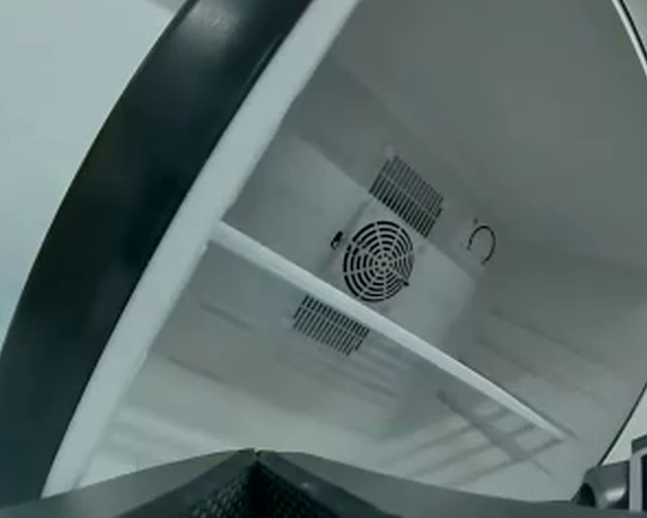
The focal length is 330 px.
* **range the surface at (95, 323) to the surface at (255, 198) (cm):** 22.2
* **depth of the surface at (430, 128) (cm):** 29.9
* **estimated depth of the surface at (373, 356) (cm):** 36.2
